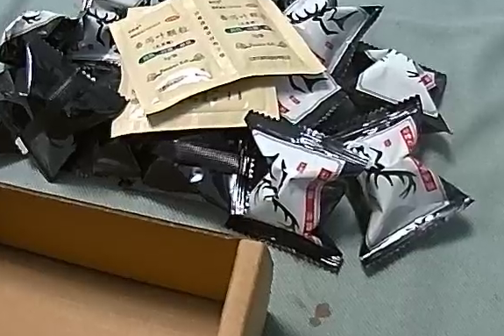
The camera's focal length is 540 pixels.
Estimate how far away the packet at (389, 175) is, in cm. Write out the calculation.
Real span ~ 5.7 cm
Opposite edges: (363, 123), (419, 236)
Span in pixels = sqrt((419 - 363)**2 + (236 - 123)**2) = 126 px
Distance = focal length * real span / span in pixels = 540 * 5.7 / 126 = 24.4 cm
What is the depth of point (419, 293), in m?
0.236
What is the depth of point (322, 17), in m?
0.274
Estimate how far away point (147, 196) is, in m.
0.261
